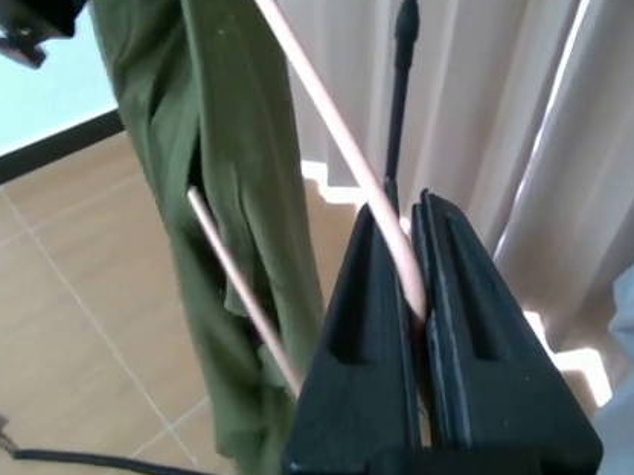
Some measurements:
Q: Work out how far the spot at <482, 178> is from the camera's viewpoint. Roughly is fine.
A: roughly 1.0 meters
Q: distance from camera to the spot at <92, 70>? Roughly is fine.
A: roughly 1.7 meters
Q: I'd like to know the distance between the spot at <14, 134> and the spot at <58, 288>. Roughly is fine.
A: roughly 0.6 meters
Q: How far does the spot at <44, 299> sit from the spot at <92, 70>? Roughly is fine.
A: roughly 0.8 meters
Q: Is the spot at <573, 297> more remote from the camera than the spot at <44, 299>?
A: no
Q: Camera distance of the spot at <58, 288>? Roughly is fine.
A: roughly 1.4 meters
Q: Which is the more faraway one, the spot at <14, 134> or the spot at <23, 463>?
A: the spot at <14, 134>
